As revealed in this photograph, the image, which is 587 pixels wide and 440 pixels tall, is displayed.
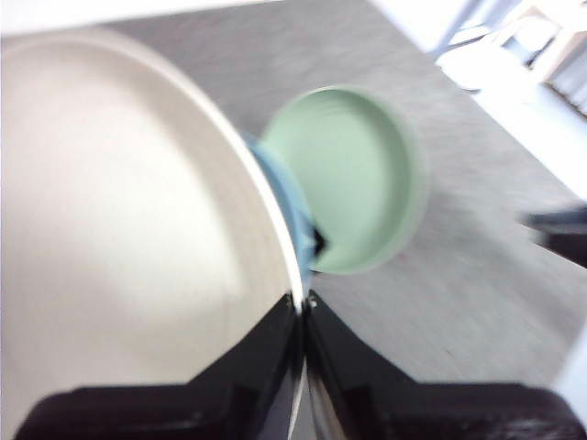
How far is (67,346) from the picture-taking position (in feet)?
0.552

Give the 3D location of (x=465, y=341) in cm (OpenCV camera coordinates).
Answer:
(20.6, 15.1, 52.3)

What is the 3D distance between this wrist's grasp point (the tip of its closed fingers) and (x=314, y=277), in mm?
372

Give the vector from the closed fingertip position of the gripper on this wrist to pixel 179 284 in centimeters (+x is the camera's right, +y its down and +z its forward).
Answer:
(-4.6, -0.2, 2.7)

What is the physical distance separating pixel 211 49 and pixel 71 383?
610 mm

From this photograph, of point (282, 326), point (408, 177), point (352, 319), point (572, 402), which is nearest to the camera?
point (282, 326)

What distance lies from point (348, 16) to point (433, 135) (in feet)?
1.129

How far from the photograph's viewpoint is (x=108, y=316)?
0.548 ft

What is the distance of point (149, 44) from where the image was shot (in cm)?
62.7

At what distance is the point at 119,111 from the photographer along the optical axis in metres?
0.146

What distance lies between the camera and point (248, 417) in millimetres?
66

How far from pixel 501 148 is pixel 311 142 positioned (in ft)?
1.677

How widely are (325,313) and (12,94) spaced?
5.35 inches

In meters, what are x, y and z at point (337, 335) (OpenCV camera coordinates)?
(0.009, 0.027, 0.099)

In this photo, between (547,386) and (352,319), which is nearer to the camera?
(352,319)

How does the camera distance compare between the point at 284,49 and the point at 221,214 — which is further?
the point at 284,49

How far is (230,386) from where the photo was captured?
0.187 ft

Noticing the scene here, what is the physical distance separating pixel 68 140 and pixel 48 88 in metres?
0.019

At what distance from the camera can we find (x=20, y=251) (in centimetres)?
16.8

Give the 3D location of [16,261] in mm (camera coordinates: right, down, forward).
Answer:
(-114, 17, 168)

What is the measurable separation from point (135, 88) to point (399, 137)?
0.299 m

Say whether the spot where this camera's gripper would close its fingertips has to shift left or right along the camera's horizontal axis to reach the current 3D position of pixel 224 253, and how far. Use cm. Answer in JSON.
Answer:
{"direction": "left", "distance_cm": 2.8}

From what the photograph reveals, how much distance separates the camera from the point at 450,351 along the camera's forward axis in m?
0.506

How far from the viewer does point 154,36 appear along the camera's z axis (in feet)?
2.106

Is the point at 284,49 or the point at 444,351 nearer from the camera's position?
the point at 444,351

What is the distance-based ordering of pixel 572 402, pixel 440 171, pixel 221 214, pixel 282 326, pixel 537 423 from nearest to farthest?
1. pixel 537 423
2. pixel 282 326
3. pixel 221 214
4. pixel 572 402
5. pixel 440 171

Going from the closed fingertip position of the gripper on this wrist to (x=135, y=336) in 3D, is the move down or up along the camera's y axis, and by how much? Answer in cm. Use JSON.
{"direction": "down", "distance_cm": 1.9}
